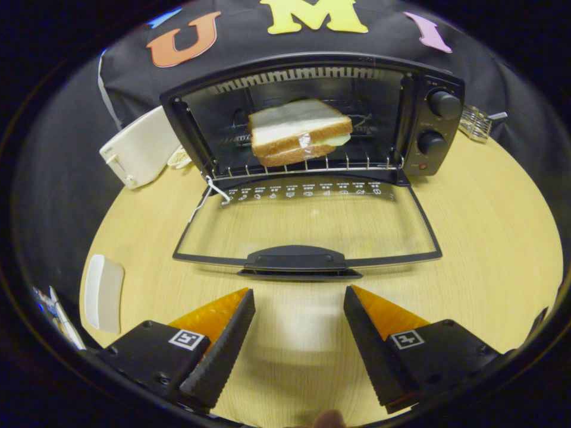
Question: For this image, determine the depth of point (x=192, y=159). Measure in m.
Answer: approx. 0.238 metres

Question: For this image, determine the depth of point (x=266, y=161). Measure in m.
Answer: approx. 0.206 metres

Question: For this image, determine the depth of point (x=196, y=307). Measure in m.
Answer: approx. 0.174 metres

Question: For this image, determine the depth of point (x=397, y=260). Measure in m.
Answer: approx. 0.140 metres

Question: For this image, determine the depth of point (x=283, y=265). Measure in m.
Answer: approx. 0.163 metres

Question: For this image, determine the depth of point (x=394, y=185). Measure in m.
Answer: approx. 0.232 metres

